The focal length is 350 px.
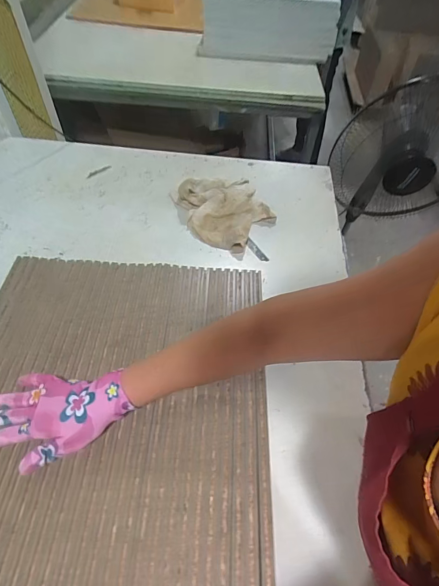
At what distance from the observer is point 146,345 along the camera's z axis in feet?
1.720

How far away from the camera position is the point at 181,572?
1.060 ft

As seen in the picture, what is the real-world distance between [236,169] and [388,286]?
0.831 m

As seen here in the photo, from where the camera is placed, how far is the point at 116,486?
0.380 m

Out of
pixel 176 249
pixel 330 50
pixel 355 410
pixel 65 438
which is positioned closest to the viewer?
pixel 65 438

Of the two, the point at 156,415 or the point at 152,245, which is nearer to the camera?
the point at 156,415

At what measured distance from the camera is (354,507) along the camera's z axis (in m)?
0.432

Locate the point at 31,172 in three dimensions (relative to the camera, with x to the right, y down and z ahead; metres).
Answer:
(-0.479, -0.290, 0.955)

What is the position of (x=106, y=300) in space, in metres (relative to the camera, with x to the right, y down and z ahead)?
(-0.188, 0.018, 0.581)

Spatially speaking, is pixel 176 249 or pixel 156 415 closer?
pixel 156 415

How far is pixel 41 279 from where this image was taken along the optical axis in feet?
1.978

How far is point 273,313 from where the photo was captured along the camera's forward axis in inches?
15.22

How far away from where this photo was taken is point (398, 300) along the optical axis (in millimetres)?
274

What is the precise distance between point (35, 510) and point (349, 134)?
110.5 centimetres

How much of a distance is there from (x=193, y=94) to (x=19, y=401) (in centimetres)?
142.6

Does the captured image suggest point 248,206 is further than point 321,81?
No

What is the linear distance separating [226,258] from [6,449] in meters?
0.537

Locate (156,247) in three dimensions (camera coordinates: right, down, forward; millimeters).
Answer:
(-139, -89, 791)

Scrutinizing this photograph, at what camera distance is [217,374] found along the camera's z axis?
0.410 metres

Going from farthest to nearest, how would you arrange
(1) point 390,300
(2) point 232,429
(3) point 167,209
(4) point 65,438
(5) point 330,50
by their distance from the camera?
(5) point 330,50, (3) point 167,209, (2) point 232,429, (4) point 65,438, (1) point 390,300

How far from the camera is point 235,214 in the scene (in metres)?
0.831

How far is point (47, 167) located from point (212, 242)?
0.509 m

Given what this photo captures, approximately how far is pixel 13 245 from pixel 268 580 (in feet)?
2.486
